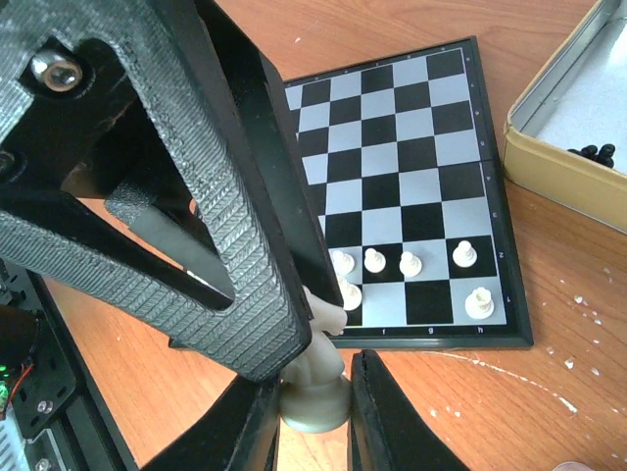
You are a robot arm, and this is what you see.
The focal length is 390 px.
- Find which of point <556, 188> and point <89, 445> lies farther from the camera. Answer in a sentence.
- Point <89, 445> is deeper.
- Find the distance between point <554, 390> and the camera. Answer in a sentence.
- The camera is 238 millimetres from point <554, 390>.
- Let me know the depth of point <374, 285>. Tell me briefly.
- 288 millimetres from the camera.
- Find out if point <564, 163> is farther than 400 millimetres from the camera
Return a boolean.
- False
- How far does point <170, 128> lie from the point of view of this shot? Tell me briefly.
- 62 millimetres, roughly.
- So how far is point <556, 188> from point <554, 390>? Tell me briefly.
- Roughly 136 millimetres in a straight line.
